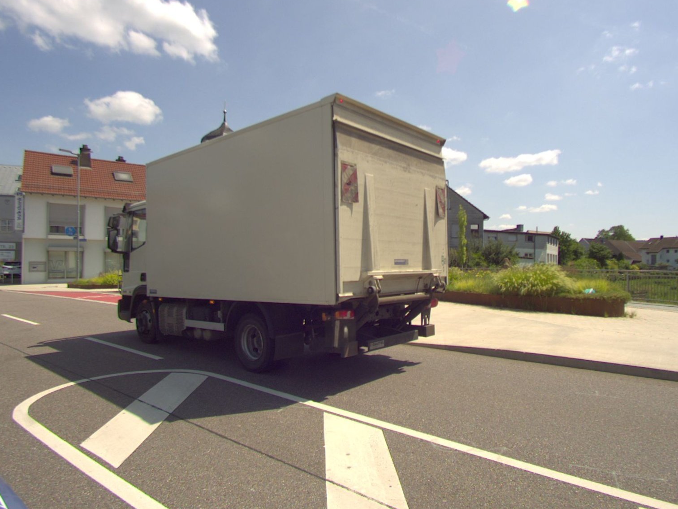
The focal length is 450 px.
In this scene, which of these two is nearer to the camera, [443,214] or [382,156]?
[382,156]

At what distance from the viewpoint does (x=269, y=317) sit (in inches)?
241

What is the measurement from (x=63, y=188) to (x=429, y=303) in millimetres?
33301

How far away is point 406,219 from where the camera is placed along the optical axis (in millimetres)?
4272

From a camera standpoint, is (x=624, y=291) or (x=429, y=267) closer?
(x=429, y=267)

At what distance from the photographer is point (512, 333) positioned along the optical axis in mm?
7900

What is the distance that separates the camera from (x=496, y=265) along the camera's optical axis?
588 centimetres

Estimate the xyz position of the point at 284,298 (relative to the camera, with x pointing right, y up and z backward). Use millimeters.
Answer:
(-629, -490, -5146)

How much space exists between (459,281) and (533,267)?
7.80 metres

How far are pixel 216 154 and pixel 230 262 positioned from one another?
1.46 m

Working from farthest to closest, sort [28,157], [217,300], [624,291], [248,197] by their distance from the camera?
[28,157] → [624,291] → [217,300] → [248,197]

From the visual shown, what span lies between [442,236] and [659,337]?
495 centimetres

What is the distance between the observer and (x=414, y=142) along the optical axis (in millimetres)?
4448

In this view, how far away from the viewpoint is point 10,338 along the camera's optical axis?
28.0ft

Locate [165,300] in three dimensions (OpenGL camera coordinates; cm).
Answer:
(-298, -77, -767)

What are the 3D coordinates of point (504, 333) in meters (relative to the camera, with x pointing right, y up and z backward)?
(2.99, -1.38, -8.08)

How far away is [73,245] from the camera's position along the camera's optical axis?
103 feet

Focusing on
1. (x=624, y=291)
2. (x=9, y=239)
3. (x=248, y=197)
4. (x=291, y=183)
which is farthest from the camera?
(x=9, y=239)

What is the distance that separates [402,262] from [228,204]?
9.04 feet

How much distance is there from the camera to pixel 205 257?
20.6 ft

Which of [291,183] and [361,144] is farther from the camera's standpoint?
[291,183]

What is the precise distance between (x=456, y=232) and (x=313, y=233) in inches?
64.4

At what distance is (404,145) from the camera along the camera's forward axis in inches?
167
